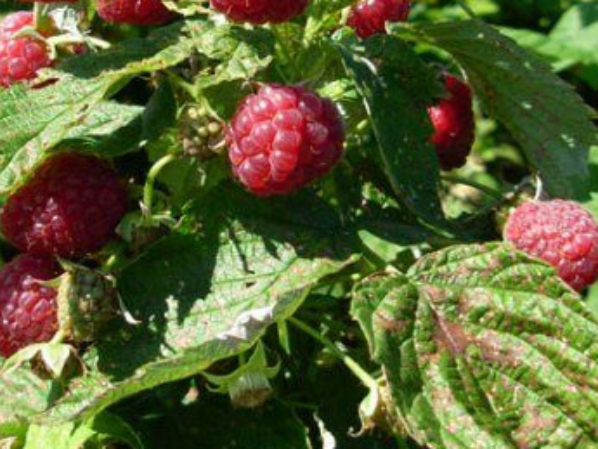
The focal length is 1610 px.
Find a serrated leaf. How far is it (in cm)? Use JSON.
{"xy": [207, 293], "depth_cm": 26.4}
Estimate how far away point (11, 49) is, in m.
0.291
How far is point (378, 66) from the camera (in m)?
0.279
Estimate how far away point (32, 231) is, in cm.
27.2
